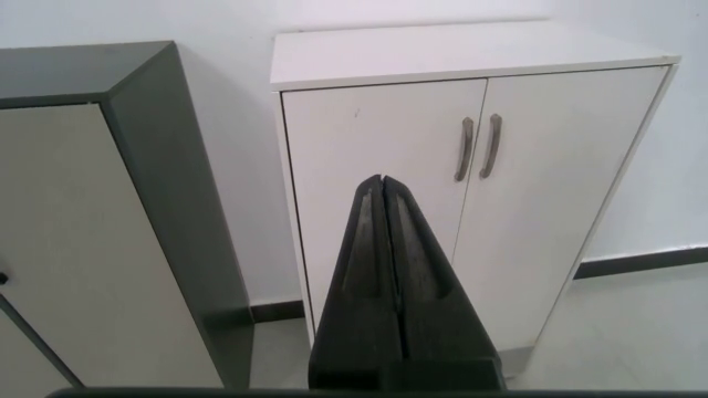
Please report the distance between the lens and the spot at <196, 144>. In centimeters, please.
63.8 cm
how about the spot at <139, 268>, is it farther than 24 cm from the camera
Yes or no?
yes
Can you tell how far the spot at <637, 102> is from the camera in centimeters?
45.6 cm
